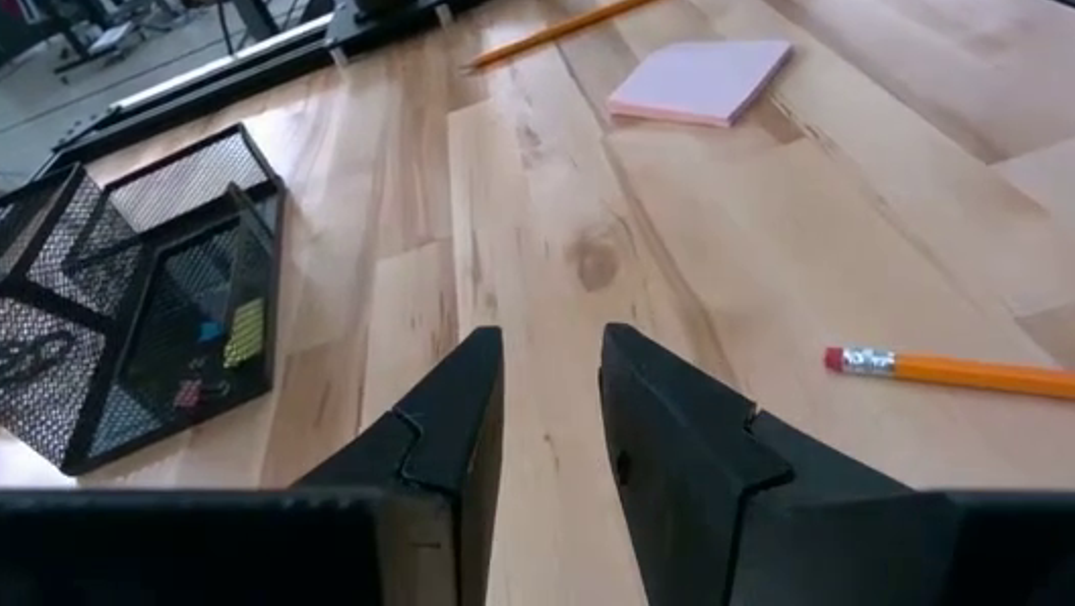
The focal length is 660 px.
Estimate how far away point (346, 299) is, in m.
0.34
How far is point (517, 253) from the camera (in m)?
0.32
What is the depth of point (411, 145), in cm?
44.6
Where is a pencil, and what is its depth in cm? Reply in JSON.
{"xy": [1010, 379], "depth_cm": 19.0}
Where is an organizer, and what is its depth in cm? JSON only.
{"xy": [84, 318], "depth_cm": 29.5}
